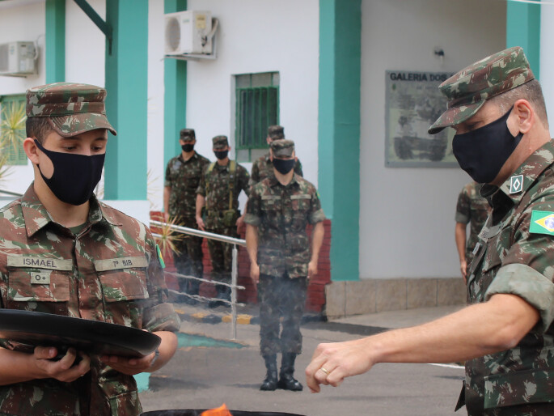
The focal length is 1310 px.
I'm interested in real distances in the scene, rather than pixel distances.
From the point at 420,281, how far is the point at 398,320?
1.20 metres

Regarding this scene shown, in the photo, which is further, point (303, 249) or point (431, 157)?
point (431, 157)

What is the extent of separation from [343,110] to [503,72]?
1240cm

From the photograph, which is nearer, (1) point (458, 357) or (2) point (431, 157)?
(1) point (458, 357)

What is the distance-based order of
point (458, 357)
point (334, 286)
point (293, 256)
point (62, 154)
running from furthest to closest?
point (334, 286)
point (293, 256)
point (62, 154)
point (458, 357)

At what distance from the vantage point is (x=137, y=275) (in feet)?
11.6

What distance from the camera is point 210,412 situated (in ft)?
11.2

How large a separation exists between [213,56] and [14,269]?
46.9 feet

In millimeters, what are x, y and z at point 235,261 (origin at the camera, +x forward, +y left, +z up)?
(13400, 423, -552)

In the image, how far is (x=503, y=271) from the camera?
297cm

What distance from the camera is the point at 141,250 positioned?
3609 millimetres

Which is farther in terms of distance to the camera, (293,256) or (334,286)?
(334,286)

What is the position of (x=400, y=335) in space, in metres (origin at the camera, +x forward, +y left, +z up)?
(2.88, -0.27, -0.28)

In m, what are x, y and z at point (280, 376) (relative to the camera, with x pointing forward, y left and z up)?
(10.74, -0.03, -1.39)

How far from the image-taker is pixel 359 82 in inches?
623

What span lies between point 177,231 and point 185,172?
0.97 m

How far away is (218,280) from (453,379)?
17.2ft

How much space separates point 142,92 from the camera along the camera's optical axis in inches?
411

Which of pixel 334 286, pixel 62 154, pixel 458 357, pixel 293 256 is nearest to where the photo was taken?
pixel 458 357

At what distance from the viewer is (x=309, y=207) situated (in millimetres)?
10827

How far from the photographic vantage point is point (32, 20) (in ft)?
68.5

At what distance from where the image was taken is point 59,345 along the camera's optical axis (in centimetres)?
310

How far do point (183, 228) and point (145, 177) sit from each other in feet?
12.1
